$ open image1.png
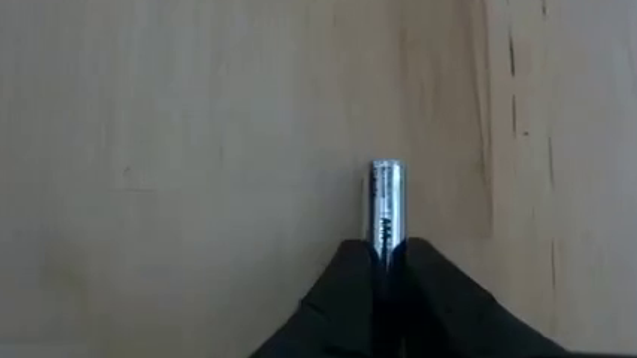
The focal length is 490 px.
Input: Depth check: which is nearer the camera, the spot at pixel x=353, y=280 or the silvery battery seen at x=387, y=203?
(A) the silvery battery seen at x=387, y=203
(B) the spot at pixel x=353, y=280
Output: (B) the spot at pixel x=353, y=280
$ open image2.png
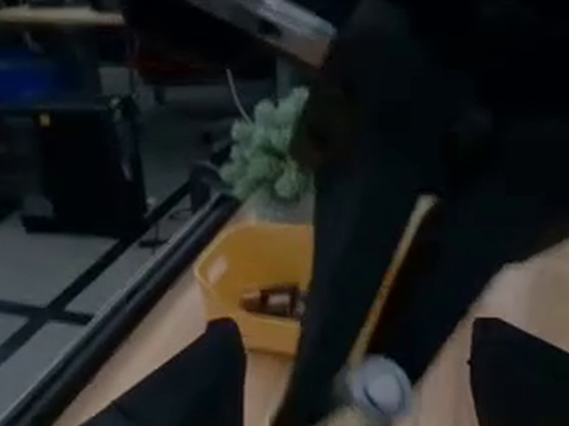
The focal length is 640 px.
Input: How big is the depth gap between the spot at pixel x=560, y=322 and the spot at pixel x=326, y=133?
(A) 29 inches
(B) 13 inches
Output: (B) 13 inches
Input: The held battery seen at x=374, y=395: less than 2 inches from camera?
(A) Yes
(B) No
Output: (B) No
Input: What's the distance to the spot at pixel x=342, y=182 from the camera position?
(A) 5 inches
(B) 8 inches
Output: (A) 5 inches
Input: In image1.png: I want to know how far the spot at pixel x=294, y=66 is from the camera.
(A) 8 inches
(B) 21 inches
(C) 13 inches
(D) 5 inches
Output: (D) 5 inches
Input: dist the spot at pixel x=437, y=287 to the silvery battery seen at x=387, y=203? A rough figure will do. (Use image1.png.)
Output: 1 inch.
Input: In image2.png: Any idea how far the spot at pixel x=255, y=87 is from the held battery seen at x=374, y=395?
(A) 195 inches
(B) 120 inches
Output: (B) 120 inches
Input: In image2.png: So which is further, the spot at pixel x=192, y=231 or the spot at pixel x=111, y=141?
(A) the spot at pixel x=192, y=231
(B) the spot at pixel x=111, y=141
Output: (B) the spot at pixel x=111, y=141
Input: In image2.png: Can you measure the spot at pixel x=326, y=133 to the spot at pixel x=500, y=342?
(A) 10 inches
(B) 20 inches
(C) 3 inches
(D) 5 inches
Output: (C) 3 inches
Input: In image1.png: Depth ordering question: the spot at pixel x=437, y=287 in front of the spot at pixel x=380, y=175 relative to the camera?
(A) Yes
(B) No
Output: (A) Yes
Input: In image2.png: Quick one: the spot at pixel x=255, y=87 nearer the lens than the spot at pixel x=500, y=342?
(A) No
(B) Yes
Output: (A) No
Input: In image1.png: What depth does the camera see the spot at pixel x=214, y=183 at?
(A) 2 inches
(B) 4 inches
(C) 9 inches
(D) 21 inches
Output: (B) 4 inches
